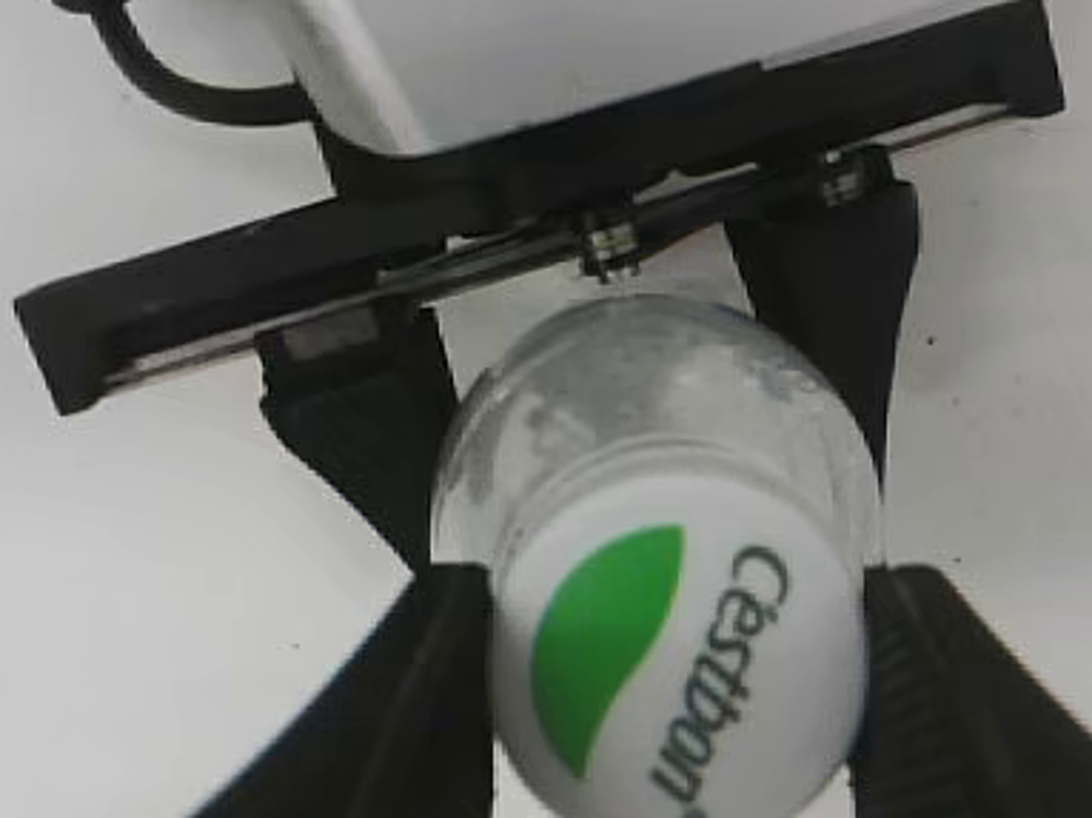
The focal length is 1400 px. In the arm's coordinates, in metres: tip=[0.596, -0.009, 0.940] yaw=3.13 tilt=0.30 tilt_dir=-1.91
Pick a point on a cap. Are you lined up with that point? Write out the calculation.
Cap: pixel (674, 679)
Going straight down, the gripper lands at: (680, 676)
Error right in the picture ≈ -0.001 m
Error up in the picture ≈ 0.002 m
Picture right, in the arm's axes = (cos(yaw), sin(yaw)) = (cos(3.13), sin(3.13)) = (-1.000, 0.012)
Picture up, in the arm's axes = (-sin(yaw), cos(yaw)) = (-0.012, -1.000)
Move = error right * picture right + error up * picture up = -0.001 * (-1.000, 0.012) + 0.002 * (-0.012, -1.000) = (0.001, -0.002) m
New position = tip + move = (0.596, -0.009) + (0.001, -0.002) = (0.597, -0.011) m
Length of the move = sqrt(0.001^2 + (-0.002)^2) = 0.002 m
Lined up (within 0.02 m)? 0.002 < 0.02, so yes
